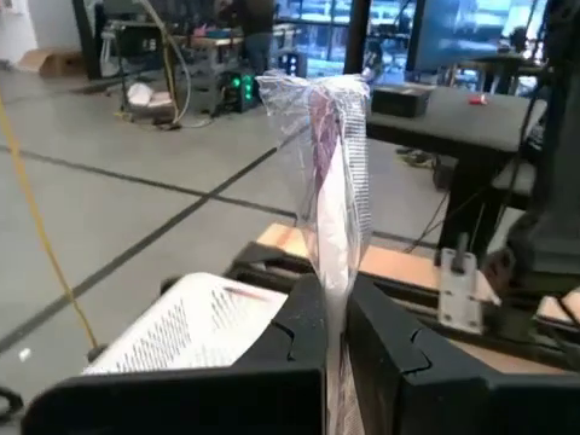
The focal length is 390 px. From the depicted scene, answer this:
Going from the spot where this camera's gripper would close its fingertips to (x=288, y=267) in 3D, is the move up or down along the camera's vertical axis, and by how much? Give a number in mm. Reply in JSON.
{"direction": "down", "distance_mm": 55}

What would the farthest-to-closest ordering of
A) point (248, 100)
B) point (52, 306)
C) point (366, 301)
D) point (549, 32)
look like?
point (248, 100) > point (52, 306) > point (549, 32) > point (366, 301)

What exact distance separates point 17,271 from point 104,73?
4.11 m

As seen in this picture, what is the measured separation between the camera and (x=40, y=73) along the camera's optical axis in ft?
18.11

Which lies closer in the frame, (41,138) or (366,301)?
(366,301)

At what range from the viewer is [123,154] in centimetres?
331.9

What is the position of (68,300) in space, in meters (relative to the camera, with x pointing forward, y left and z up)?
(1.737, 0.980, -0.366)

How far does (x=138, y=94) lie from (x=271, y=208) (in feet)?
8.05

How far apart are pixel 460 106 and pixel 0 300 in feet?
6.45

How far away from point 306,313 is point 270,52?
4.71 metres

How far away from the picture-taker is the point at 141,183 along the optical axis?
2.85 m

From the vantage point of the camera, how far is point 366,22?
902 millimetres

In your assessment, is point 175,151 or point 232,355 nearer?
point 232,355

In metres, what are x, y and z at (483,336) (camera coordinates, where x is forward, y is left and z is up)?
(0.465, -0.236, -0.145)

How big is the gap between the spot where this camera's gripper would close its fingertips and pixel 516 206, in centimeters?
77.3

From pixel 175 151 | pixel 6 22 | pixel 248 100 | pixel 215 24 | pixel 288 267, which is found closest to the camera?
pixel 288 267

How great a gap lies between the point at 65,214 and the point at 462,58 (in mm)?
2367

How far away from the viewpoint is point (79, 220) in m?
2.35

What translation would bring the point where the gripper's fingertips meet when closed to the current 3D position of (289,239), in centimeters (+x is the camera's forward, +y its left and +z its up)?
(57.0, 1.4, -1.9)

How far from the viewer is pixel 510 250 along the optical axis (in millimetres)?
435

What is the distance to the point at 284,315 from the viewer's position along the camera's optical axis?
0.258ft

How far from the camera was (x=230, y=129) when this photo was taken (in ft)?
13.21

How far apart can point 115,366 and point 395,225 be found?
2295 mm

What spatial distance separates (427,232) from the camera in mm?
2401

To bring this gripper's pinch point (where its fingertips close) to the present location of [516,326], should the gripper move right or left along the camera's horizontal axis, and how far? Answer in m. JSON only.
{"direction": "right", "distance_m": 0.257}

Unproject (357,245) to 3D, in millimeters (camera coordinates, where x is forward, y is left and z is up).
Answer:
(100, -17, -7)

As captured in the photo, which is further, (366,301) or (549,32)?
(549,32)
